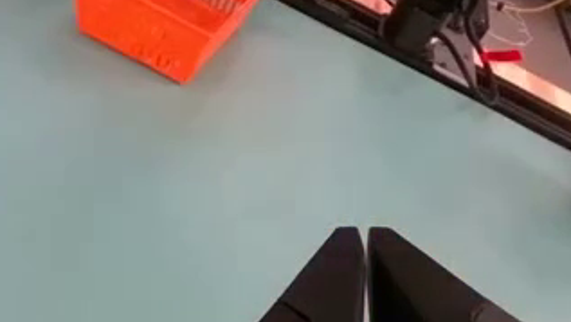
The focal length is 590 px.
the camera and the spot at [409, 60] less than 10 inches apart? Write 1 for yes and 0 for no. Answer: 0
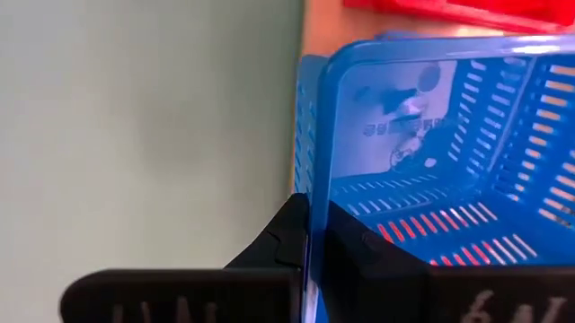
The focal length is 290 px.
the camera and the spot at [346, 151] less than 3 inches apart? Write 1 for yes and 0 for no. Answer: 0
